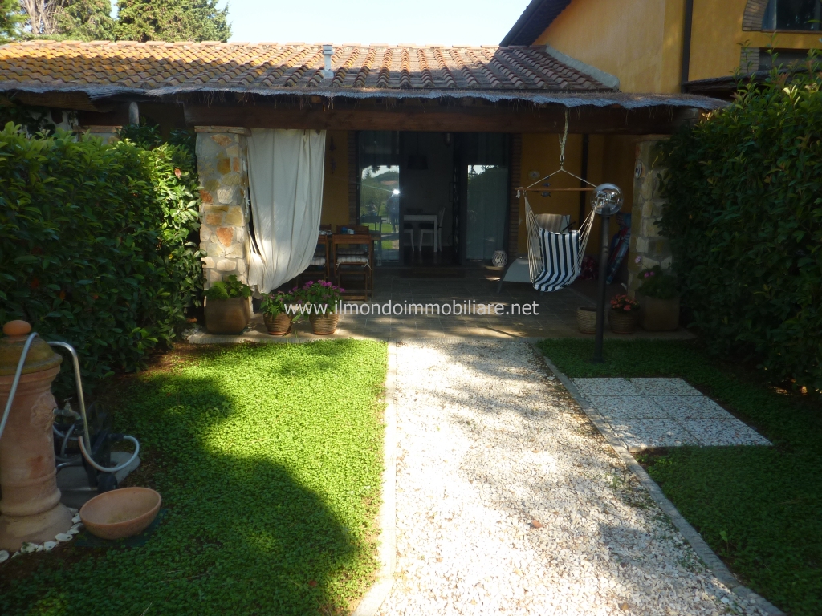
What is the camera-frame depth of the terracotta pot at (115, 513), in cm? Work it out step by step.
Edge pixels: (81, 520), (161, 504)
Real size across the line of sight ≈ 34.2 cm
Apparent size = √((161 − 81)² + (520 − 504)²) = 82 px
Focal length ≈ 590 px
Depth = focal length × real size / apparent size = 590 × 34.2 / 82 = 246.1 cm
